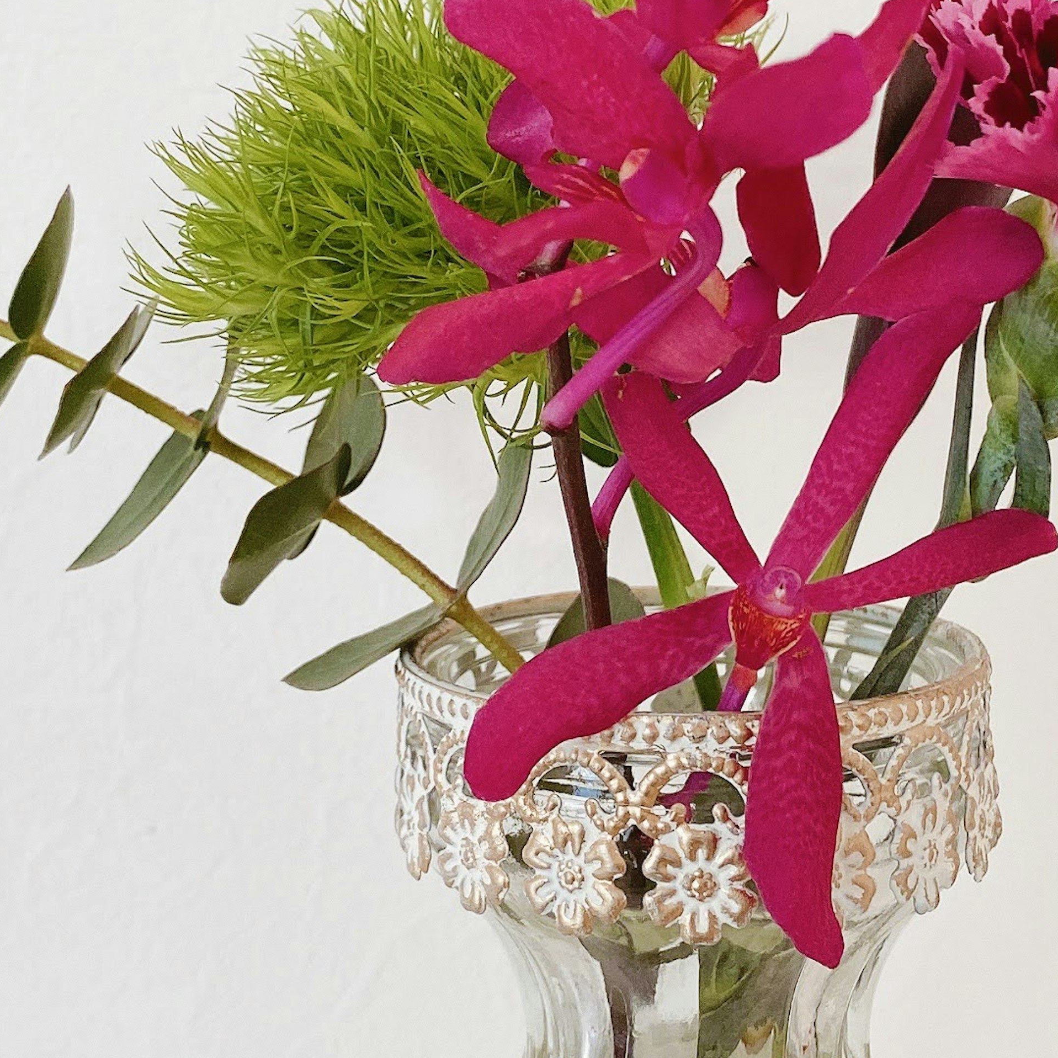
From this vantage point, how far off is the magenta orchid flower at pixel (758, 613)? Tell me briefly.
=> 262 millimetres or so.
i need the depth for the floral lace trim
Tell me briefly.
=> It's 274 millimetres away.
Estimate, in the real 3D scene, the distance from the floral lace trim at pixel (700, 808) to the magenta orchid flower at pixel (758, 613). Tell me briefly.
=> My estimate is 24 millimetres.
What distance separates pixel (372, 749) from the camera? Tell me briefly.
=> Roughly 406 millimetres.
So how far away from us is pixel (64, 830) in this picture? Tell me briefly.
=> It's about 407 millimetres away.
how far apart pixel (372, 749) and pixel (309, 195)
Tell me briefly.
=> Somewhere around 123 millimetres.
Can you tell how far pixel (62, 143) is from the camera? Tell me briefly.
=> About 389 millimetres.
